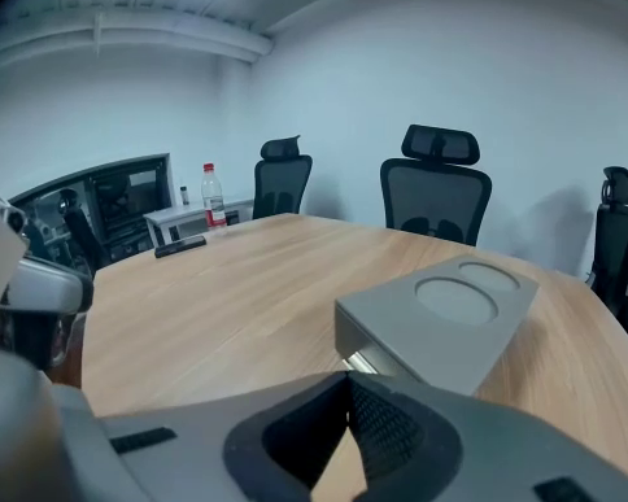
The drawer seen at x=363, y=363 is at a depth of 12.1 cm.
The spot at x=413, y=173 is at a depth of 79.2 cm.
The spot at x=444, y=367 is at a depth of 8.3 cm.
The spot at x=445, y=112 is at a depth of 96.3 cm.
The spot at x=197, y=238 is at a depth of 60.4 cm.
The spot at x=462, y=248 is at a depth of 46.6 cm.
